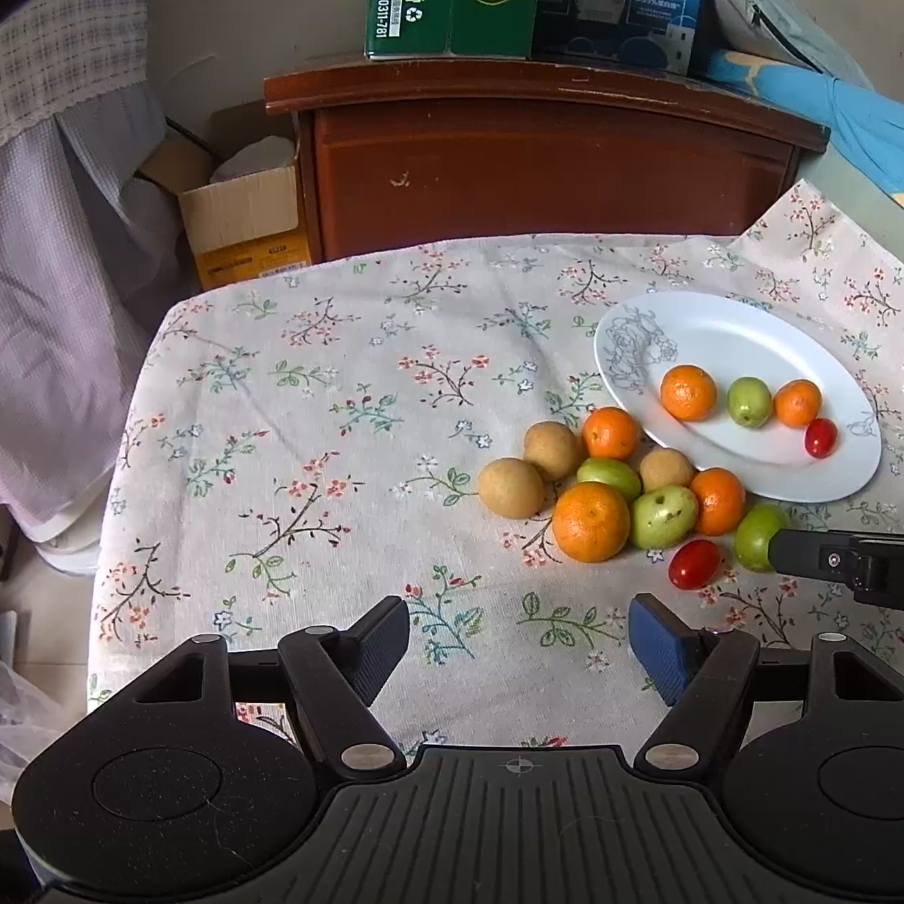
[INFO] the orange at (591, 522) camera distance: 0.214 meters.
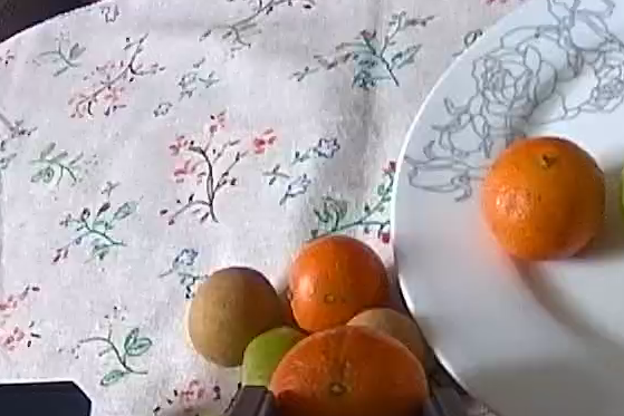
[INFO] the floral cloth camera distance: 0.341 meters.
